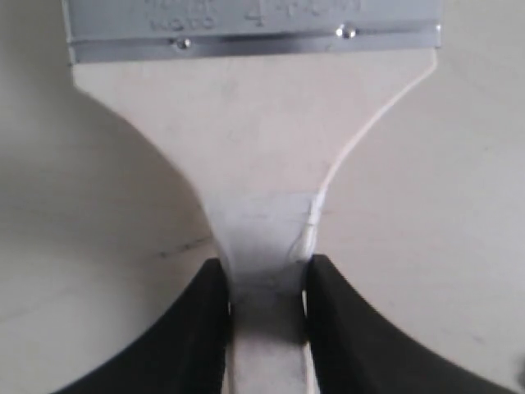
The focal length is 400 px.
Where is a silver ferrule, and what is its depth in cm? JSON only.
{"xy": [255, 34], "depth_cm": 9.7}
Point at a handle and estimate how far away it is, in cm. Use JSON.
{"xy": [262, 206], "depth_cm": 10.5}
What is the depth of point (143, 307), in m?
0.149
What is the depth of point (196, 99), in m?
0.100
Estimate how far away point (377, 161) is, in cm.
14.0
